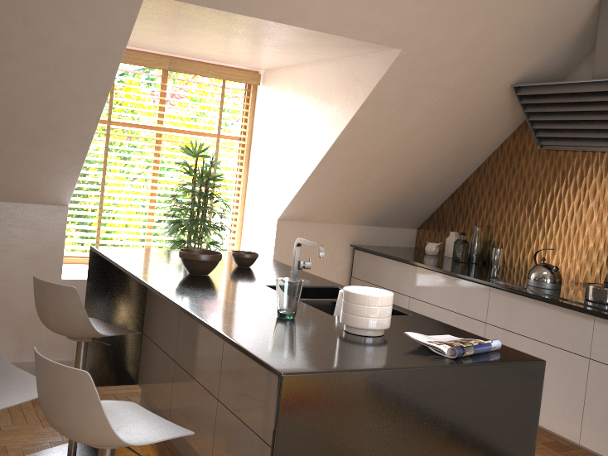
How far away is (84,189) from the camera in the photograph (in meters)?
5.32

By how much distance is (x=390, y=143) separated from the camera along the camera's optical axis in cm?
480

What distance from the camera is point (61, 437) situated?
3767mm

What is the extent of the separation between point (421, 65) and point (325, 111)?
80 centimetres

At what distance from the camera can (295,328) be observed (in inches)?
101

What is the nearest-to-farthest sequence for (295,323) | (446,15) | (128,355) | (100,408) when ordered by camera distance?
(100,408) < (295,323) < (446,15) < (128,355)

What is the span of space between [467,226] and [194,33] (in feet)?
7.95

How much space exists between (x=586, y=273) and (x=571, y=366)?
873mm

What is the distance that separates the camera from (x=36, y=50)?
11.5ft

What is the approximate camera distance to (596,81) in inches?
156

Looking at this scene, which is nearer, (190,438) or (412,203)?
(190,438)

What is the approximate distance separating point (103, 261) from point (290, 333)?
2.00m

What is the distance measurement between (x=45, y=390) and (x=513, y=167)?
369cm

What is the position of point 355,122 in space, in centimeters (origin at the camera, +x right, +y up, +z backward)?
(32, 65, -453)

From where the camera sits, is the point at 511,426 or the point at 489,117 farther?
the point at 489,117

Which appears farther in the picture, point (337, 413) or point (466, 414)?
point (466, 414)

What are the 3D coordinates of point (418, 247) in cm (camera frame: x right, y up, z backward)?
(92, -16, -588)

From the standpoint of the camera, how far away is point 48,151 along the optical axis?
4148 mm

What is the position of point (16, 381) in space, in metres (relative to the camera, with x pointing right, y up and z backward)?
(-1.00, -0.53, -2.60)

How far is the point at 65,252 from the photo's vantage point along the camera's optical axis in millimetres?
5310

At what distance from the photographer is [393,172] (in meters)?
5.11

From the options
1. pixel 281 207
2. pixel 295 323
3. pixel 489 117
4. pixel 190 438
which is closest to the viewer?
pixel 295 323

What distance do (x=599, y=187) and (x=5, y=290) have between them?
3637 millimetres
